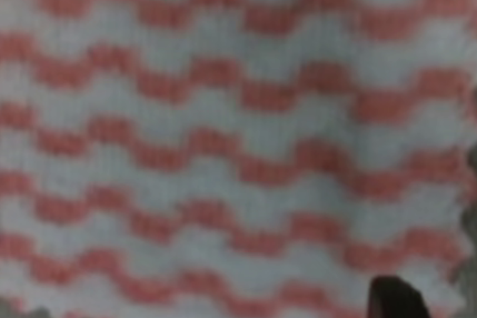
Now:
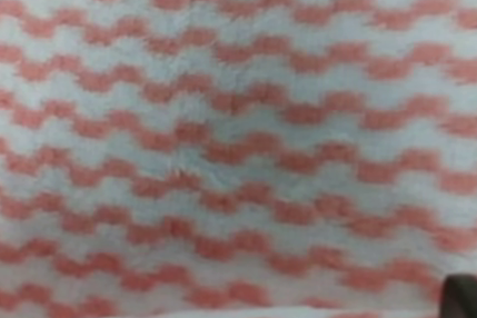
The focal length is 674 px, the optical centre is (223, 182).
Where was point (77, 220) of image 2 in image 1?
out of view
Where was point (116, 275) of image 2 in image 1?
out of view
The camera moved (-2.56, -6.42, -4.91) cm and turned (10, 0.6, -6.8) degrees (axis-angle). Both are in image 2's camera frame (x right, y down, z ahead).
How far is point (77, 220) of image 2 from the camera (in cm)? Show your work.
Match in image 1: out of view, so can't triangulate
Depth ≈ 20.9 cm
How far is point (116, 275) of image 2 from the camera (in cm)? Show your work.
Match in image 1: out of view, so can't triangulate
Depth ≈ 20.4 cm
